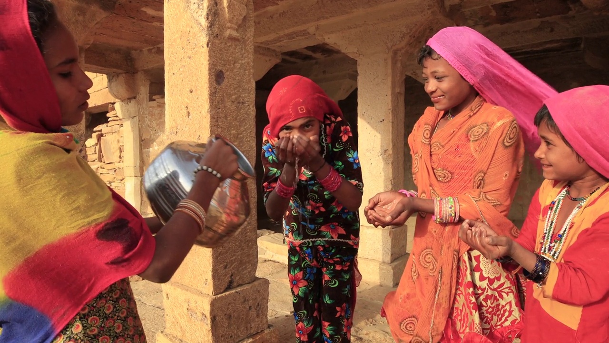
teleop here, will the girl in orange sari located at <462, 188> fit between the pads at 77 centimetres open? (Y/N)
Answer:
Y.
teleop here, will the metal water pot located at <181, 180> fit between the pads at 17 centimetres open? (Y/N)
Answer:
N.
